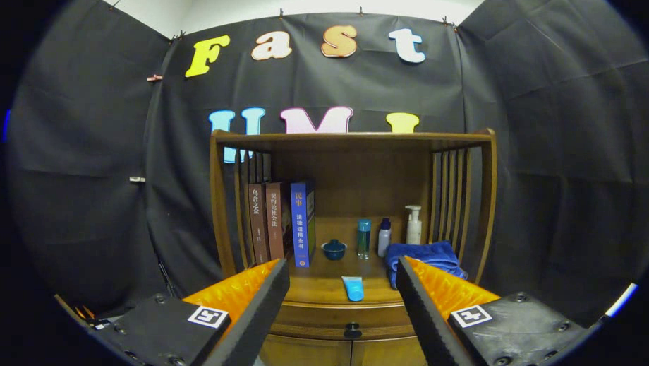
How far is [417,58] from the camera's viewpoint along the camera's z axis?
3.282ft

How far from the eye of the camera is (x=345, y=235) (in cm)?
73.0

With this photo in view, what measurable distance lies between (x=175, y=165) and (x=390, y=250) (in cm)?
116.5

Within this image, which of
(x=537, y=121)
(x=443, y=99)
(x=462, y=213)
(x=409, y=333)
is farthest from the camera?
(x=443, y=99)

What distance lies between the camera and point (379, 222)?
715 millimetres

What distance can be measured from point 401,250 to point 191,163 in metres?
1.09

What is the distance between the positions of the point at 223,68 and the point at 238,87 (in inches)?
8.60

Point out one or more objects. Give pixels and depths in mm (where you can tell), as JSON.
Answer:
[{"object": "wooden cabinet", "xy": [353, 358]}, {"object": "dark round knob", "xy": [352, 331], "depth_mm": 373}, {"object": "pump bottle", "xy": [413, 225], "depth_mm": 618}, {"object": "countertop", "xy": [317, 287], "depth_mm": 490}, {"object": "light blue tube", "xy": [353, 289], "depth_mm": 442}, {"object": "folded blue towel", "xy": [426, 255], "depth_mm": 491}]

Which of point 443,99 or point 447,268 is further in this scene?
point 443,99

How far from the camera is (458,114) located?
977mm

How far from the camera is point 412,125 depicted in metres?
1.01

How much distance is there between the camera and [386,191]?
2.330 ft

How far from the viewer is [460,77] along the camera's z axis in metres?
0.97

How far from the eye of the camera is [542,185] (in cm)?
57.3

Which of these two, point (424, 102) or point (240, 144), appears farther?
point (424, 102)

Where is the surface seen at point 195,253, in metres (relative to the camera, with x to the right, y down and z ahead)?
(-0.744, 0.469, 1.126)

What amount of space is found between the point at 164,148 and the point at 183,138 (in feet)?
0.54

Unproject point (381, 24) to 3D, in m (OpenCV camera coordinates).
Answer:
(0.316, -1.079, 1.035)
